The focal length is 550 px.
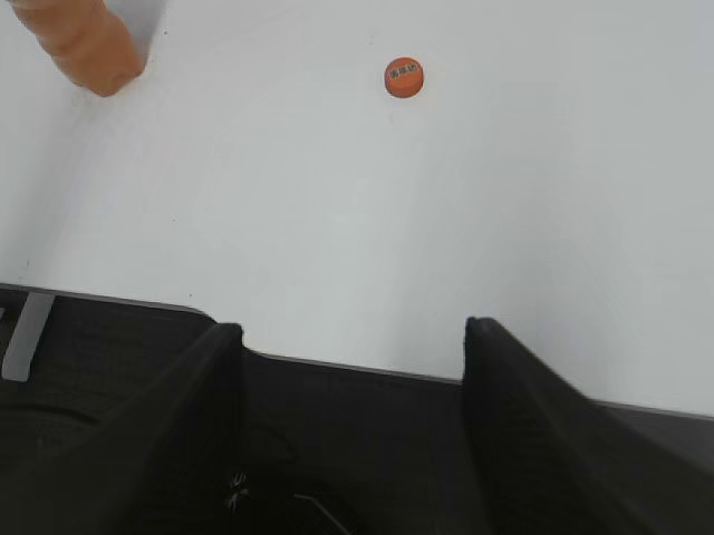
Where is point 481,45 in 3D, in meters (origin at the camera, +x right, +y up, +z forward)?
(0.094, 0.157, 0.425)

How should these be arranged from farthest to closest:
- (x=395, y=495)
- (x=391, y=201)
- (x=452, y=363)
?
(x=395, y=495) → (x=391, y=201) → (x=452, y=363)

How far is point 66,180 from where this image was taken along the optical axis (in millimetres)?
414

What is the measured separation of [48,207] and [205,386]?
377mm

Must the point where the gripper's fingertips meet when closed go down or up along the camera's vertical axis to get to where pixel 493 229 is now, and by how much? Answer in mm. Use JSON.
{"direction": "up", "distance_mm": 38}

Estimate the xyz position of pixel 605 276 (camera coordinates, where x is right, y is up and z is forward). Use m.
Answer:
(0.155, -0.018, 0.347)

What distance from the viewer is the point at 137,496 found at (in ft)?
0.213

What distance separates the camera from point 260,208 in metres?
0.388

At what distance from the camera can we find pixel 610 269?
1.143ft

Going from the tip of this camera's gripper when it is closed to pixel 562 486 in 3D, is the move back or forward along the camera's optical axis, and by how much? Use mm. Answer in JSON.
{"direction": "back", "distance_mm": 51}

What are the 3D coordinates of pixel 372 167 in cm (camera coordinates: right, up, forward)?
(0.9, 5.8, 39.3)

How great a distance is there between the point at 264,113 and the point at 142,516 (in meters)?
0.382

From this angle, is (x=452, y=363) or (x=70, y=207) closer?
(x=452, y=363)

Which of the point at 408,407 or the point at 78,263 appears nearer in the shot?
the point at 78,263

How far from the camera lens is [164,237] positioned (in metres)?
0.387

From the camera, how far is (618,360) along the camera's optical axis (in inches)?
12.88

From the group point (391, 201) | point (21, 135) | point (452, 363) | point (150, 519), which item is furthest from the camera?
point (21, 135)

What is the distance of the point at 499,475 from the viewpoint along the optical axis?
97mm

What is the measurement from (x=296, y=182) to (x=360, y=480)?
0.804 meters

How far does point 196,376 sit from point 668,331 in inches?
12.61

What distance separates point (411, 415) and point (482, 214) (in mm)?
776

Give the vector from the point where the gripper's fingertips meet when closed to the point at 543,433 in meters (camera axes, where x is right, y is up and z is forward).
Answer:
(0.027, 0.000, -0.044)

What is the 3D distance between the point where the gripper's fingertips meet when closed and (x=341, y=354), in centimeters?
22.6

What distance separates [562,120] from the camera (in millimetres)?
392

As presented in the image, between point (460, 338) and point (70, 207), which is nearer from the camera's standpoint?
point (460, 338)

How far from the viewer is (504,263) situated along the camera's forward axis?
0.356 meters

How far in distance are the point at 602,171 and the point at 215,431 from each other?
0.347 m
